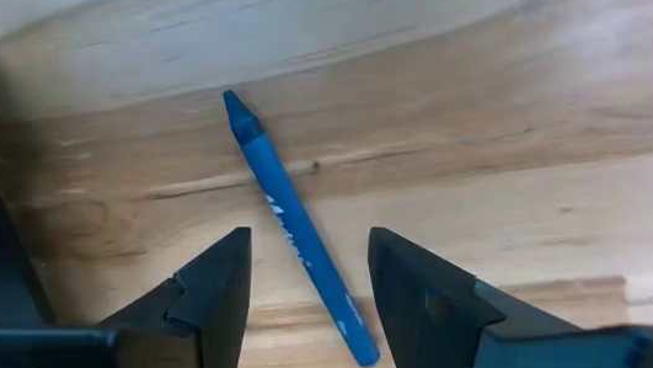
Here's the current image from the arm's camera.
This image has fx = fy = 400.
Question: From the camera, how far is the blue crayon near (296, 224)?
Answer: About 11.1 cm.

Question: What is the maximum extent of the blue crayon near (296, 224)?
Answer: About 9.2 cm.

